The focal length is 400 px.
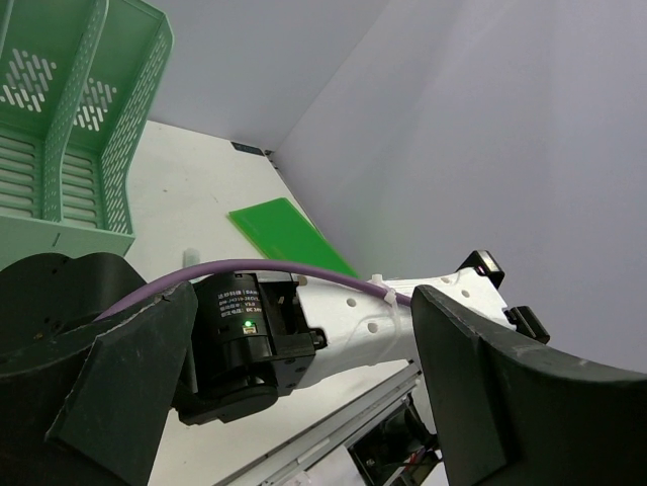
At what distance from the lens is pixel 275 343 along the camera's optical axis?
0.225 metres

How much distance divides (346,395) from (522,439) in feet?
2.136

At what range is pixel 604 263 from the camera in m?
0.717

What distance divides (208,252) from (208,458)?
13.45 inches

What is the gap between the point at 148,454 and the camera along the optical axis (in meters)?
0.113

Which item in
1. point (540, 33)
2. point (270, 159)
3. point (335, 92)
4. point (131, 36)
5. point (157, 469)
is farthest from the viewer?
point (270, 159)

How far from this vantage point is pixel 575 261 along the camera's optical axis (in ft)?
2.441

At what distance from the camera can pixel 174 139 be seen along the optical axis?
34.22 inches

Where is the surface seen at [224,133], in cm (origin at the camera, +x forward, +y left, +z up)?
(101.0, 23.2, 28.9)

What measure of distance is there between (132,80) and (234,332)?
0.526m

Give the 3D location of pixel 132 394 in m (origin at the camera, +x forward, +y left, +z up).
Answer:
(0.103, 0.048, -0.039)

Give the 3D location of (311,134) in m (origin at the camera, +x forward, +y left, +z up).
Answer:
(1.100, 0.011, 0.312)

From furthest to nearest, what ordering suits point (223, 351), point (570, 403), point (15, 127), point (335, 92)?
point (335, 92) > point (15, 127) > point (223, 351) > point (570, 403)

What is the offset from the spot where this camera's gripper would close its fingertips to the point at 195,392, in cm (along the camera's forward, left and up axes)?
(6.6, 6.0, -6.2)

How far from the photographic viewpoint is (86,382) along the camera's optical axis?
0.273ft

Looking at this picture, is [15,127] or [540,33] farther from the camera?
[540,33]

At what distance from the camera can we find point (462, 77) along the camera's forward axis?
2.817 feet

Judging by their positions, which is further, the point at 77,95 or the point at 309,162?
the point at 309,162

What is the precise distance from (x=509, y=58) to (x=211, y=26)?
59.9 centimetres

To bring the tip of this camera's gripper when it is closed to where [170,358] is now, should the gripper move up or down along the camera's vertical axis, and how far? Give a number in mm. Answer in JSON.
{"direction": "down", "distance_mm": 20}

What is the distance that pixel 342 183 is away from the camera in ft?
3.425

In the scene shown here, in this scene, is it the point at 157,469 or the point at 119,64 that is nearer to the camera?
the point at 157,469

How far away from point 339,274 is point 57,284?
0.534 feet

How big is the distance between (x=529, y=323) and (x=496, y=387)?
26.6 centimetres

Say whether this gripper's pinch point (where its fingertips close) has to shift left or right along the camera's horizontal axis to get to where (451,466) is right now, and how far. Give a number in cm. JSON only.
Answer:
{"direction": "right", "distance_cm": 4.2}

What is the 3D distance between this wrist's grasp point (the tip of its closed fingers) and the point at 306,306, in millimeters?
104

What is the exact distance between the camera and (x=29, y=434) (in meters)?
0.067
